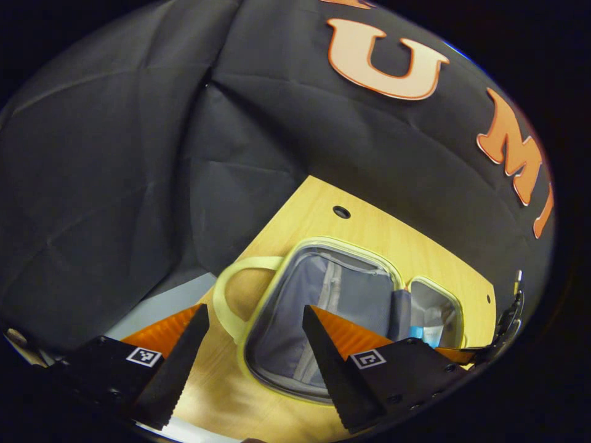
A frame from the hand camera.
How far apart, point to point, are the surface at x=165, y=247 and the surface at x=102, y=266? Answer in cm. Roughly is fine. 35 centimetres.
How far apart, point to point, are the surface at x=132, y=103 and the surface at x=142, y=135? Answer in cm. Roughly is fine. 12 centimetres.
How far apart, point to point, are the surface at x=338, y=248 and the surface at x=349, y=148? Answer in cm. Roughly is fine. 39 centimetres.
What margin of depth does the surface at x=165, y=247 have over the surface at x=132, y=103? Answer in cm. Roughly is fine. 49 centimetres.
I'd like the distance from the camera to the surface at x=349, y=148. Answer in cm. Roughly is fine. 55 centimetres.
